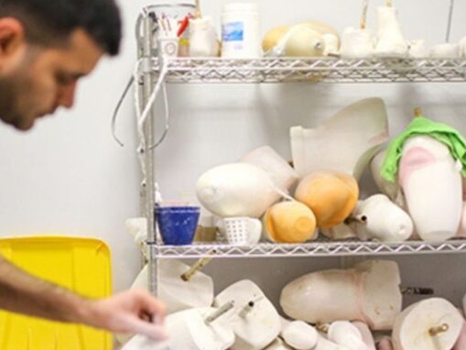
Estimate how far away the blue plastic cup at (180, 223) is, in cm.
242.4
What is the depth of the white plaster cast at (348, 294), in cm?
265.0
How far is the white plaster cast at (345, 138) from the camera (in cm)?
267.4
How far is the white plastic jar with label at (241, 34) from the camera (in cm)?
247.1
